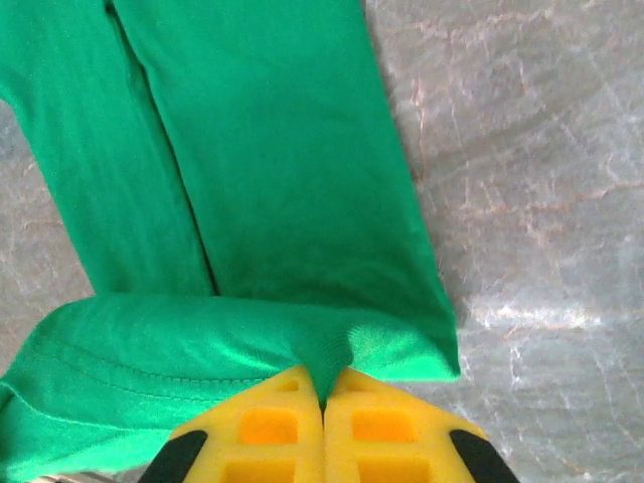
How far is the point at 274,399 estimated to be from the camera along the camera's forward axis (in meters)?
0.074

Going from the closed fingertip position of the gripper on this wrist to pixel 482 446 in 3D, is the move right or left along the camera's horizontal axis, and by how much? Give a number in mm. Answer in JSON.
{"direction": "right", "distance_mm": 23}

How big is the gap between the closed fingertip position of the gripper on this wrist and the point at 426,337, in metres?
0.095

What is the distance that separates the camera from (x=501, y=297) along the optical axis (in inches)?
6.79

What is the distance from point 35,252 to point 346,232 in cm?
27.5

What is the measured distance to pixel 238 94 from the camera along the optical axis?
0.610ft

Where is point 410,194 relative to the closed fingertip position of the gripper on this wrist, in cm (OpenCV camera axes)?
(3.6, -5.4, 7.6)

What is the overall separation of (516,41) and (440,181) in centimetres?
5.7

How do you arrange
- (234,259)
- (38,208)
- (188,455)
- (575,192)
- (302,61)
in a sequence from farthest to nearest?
1. (38,208)
2. (234,259)
3. (302,61)
4. (575,192)
5. (188,455)

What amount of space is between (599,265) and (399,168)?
3.41 inches

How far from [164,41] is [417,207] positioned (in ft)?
0.484

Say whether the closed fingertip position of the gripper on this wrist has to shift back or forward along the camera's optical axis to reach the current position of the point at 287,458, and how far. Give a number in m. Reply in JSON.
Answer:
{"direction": "back", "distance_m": 0.036}

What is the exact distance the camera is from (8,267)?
1.116ft

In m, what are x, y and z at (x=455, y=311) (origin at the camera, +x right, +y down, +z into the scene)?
(0.061, 0.034, 0.184)

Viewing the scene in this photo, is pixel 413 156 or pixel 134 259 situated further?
pixel 134 259

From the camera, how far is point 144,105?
210 mm

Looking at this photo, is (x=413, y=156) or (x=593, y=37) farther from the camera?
(x=413, y=156)

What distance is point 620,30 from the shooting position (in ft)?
0.413

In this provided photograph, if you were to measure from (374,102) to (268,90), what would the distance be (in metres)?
0.051

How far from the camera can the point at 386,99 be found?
16.2 centimetres

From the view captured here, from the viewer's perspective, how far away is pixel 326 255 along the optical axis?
19.4 cm

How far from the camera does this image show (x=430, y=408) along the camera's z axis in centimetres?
7.1

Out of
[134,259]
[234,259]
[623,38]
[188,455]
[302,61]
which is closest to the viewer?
[188,455]

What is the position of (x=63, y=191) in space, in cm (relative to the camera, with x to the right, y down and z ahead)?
(-17.7, -3.1, 26.3)

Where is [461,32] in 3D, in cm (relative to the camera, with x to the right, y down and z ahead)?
(5.0, -7.6, 14.3)

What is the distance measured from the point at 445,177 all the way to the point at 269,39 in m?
0.097

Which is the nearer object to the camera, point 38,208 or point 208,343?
point 208,343
